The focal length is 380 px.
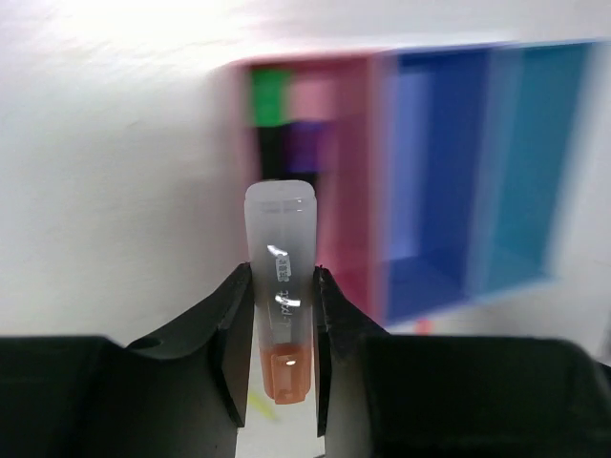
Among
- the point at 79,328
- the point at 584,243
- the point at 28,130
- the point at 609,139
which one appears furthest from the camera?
the point at 584,243

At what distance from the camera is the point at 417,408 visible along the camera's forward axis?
3.0 centimetres

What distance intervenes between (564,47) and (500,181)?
106 millimetres

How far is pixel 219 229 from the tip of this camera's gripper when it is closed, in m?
0.13

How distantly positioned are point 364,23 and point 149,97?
0.15m

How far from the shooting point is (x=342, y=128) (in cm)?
23.3

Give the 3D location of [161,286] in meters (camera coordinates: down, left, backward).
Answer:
(0.038, 0.097, -0.266)

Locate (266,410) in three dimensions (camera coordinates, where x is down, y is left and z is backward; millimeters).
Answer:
(163, 29, -341)

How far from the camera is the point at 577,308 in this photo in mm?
444

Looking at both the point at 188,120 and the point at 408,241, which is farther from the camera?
the point at 408,241

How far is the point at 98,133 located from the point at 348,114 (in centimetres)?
14.8

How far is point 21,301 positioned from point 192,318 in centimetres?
21.3

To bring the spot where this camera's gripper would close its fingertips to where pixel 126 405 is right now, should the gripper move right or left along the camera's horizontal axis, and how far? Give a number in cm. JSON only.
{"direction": "left", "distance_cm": 1.6}

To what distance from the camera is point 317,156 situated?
0.827ft

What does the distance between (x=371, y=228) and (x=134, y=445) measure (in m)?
0.19

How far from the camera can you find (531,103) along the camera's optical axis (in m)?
0.27

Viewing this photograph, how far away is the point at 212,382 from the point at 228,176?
191mm

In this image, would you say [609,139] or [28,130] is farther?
[609,139]

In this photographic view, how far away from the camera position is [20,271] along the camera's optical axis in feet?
0.76

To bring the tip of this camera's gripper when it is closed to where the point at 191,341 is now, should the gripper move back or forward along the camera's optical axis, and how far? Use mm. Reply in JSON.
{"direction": "back", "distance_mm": 74}

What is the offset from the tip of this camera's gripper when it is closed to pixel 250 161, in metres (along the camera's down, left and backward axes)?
(-0.064, 0.027, -0.102)

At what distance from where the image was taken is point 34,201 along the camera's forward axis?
0.22 metres

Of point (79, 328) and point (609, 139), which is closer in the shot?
point (79, 328)

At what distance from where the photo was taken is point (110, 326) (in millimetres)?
264

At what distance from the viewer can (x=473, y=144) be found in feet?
0.76

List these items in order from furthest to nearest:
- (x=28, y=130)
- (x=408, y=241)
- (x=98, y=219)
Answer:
(x=408, y=241), (x=98, y=219), (x=28, y=130)

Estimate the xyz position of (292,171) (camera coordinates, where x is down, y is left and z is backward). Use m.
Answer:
(-0.040, 0.004, -0.248)
